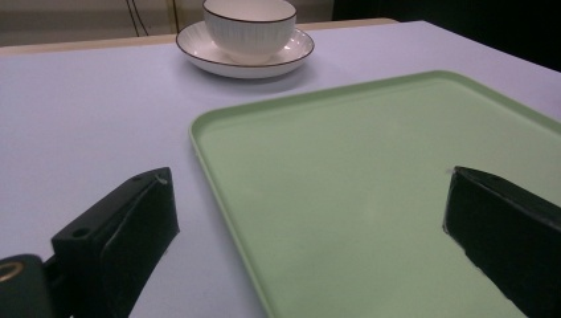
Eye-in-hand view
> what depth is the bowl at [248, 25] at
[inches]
12.3
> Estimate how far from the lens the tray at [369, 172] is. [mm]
247
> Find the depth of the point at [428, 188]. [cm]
23.9
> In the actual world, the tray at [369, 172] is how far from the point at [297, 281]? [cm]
11.9
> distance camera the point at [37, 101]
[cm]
28.4
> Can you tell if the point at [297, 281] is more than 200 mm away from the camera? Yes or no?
no
